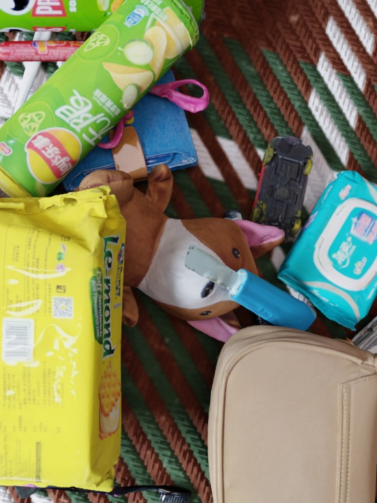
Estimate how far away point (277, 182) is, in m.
0.615
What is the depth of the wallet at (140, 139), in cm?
61.4
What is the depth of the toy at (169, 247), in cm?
56.4
